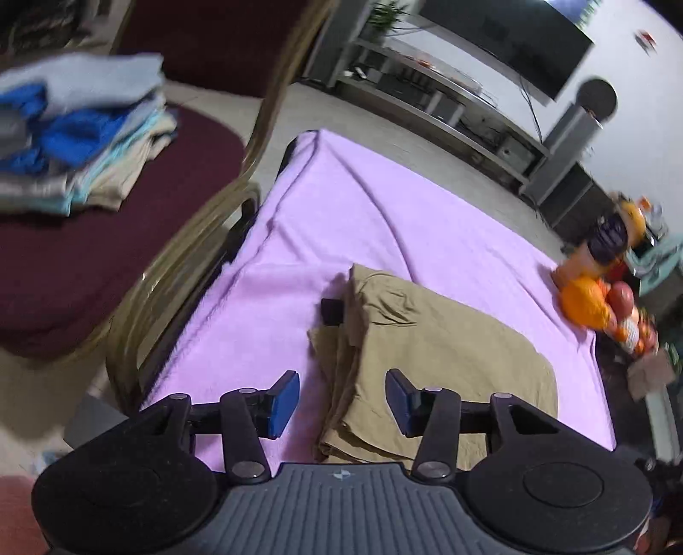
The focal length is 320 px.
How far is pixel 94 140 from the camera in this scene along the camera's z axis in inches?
6.25

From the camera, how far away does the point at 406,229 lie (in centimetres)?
43.0

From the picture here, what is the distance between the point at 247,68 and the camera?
326 mm

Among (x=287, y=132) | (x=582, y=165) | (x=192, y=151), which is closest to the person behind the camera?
(x=192, y=151)

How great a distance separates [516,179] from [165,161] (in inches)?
101.62

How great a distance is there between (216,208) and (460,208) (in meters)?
0.45

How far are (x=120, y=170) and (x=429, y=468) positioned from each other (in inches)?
11.14

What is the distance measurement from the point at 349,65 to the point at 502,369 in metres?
2.29

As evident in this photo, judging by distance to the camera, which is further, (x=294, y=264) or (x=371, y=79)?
(x=371, y=79)

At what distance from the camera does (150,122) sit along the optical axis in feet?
0.75

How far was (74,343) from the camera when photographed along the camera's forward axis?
168 mm

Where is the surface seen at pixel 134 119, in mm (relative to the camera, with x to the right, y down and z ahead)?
(-185, -160, 201)

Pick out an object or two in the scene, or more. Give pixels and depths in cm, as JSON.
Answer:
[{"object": "juice bottle", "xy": [606, 243], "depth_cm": 44.5}, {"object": "folded khaki trousers", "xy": [444, 359], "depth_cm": 25.7}, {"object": "maroon chair", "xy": [85, 265], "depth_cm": 17.1}, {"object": "lilac tablecloth", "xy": [384, 214], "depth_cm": 43.4}]

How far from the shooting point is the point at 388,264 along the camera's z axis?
1.205 feet

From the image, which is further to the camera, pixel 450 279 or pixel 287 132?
pixel 287 132

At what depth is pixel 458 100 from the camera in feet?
6.07

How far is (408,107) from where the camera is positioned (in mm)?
1844

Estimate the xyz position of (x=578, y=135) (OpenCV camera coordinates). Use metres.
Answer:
(1.778, -1.238, 1.636)
